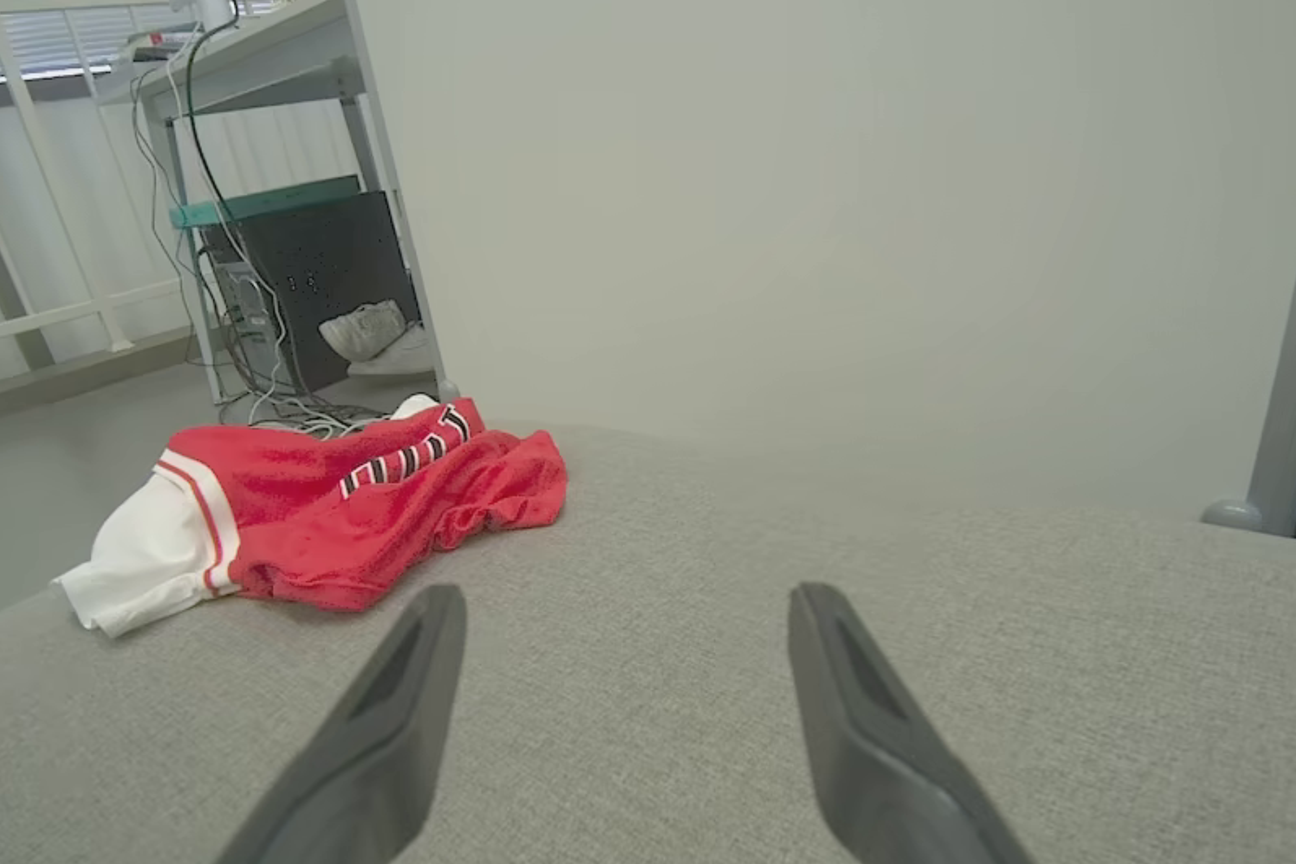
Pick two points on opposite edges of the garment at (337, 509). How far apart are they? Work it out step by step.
True size: about 24.4 cm
Opposite edges: (95, 543), (565, 479)
Apparent size = sqrt((565 - 95)^2 + (543 - 479)^2) = 474 px
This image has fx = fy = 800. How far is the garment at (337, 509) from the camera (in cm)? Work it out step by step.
Depth = focal length * true size / apparent size = 800 * 24.4 / 474 = 41.2 cm
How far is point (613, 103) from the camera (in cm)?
80.2
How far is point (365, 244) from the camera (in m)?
2.135
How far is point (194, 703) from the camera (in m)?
0.320
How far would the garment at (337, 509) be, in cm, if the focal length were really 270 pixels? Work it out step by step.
Depth = focal length * true size / apparent size = 270 * 24.4 / 474 = 13.9 cm
